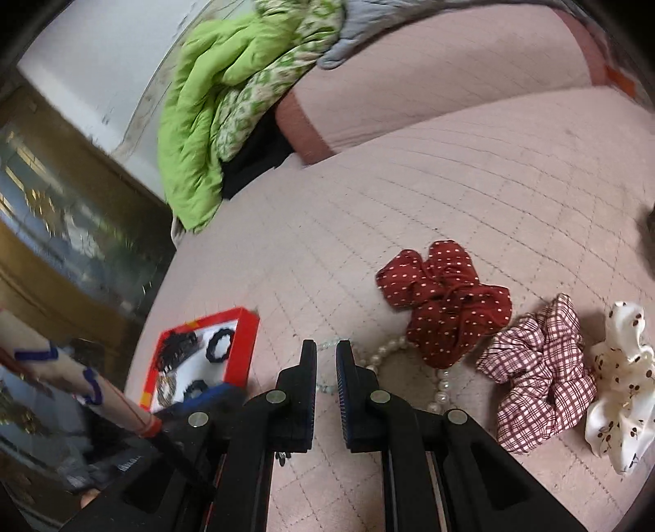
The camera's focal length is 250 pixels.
Which of these two is further from the camera: the spot at pixel (501, 359), the spot at pixel (202, 313)?
[a] the spot at pixel (501, 359) [b] the spot at pixel (202, 313)
b
Quick check: how far is the spot at pixel (423, 147) from the spot at pixel (202, 313)?
[a] 44.8 cm [b] 20.8 cm
a
How far from the camera would you say the spot at pixel (423, 147) is?
[a] 59.7 cm [b] 15.3 cm [c] 30.3 cm
c
What's the distance from my viewpoint to the spot at pixel (231, 392)?
[a] 17.3 cm [b] 10.0 cm [c] 30.0 cm [d] 5.8 cm
a
Compute the depth of the spot at pixel (166, 134) in camera coordinates.
[a] 56.8 cm [b] 31.6 cm
a
Who is nearer to the camera, the spot at pixel (226, 406) or the spot at pixel (376, 173)?
[a] the spot at pixel (226, 406) [b] the spot at pixel (376, 173)
a
Compute the norm of the vector from the spot at pixel (166, 134) to the spot at pixel (226, 406).
[a] 80.5 cm [b] 315.4 cm [c] 159.4 cm [d] 624.0 cm
a
Distance of the spot at pixel (231, 392) relative to the spot at pixel (501, 359)?
[a] 5.5 cm [b] 34.6 cm [c] 18.7 cm [d] 10.1 cm
c
